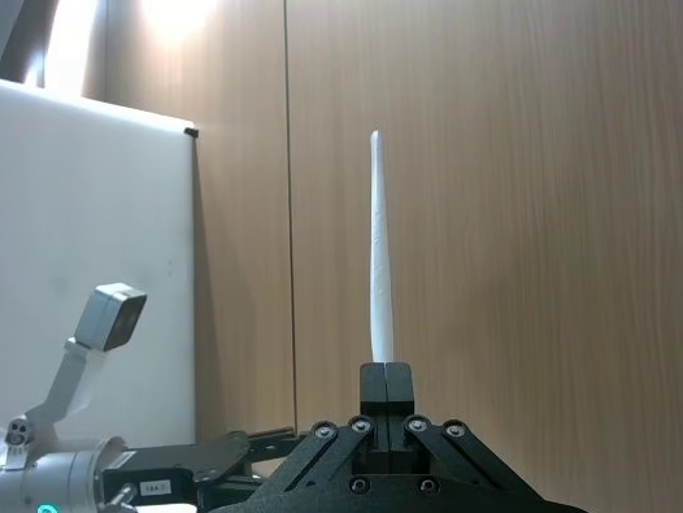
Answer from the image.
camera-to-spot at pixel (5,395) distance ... 87 cm
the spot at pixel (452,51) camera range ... 59 cm
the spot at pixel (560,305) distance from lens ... 48 cm
